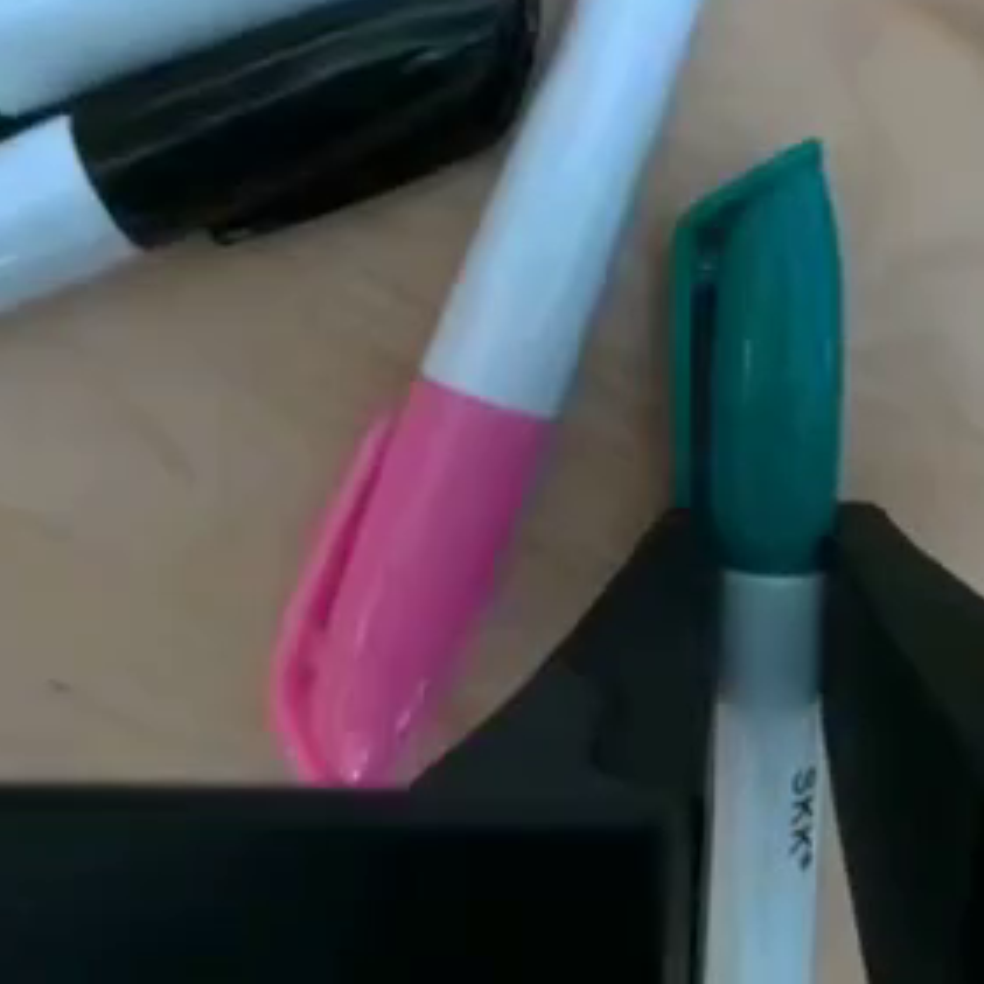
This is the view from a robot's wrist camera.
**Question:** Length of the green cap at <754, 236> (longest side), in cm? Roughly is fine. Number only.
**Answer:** 3

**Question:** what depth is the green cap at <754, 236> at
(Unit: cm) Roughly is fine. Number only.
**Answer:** 9

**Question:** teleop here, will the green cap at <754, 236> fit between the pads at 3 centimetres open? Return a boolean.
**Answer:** True

